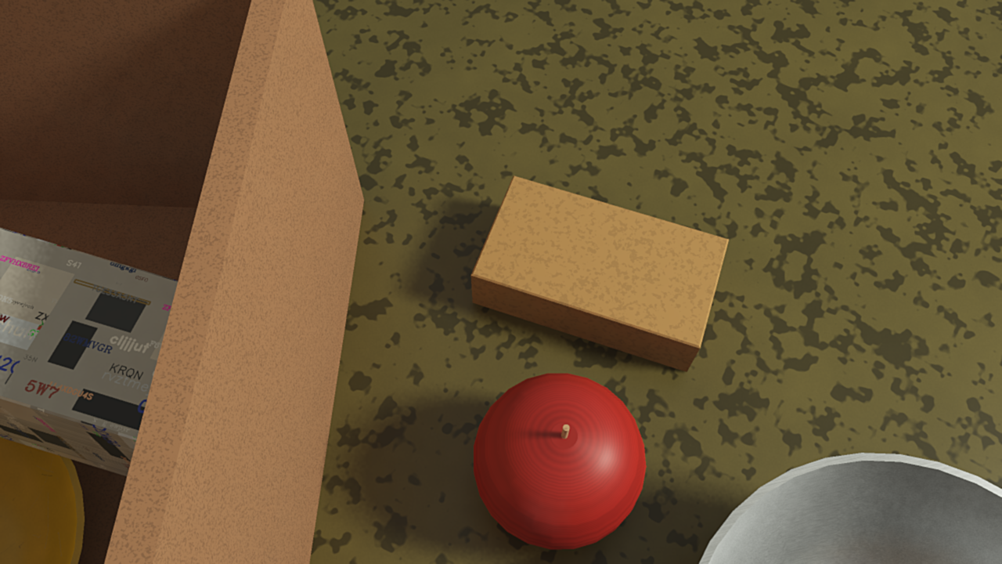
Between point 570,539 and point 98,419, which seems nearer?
point 98,419

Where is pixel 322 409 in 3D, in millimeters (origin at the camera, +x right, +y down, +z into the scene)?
(-82, 58, 378)

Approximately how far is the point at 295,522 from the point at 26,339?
124mm

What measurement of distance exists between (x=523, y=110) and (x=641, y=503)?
23.4 centimetres

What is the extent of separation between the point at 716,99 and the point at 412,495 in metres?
0.288

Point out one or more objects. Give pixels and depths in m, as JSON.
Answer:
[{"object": "box", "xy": [600, 272], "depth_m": 0.398}]

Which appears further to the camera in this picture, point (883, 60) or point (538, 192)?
point (883, 60)

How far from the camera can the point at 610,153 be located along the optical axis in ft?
1.543

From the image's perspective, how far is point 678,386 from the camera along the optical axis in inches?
15.93

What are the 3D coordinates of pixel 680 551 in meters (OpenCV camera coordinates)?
(0.080, 0.121, 0.368)

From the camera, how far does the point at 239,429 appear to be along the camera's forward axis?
263 mm

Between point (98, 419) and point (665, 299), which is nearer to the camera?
point (98, 419)

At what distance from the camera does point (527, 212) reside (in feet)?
1.359

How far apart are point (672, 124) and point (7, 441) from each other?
0.378 m

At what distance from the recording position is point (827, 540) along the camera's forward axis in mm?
352

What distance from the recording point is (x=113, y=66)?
0.351m

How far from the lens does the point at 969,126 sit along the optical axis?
480mm

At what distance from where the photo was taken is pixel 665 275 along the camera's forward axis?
39.8 centimetres
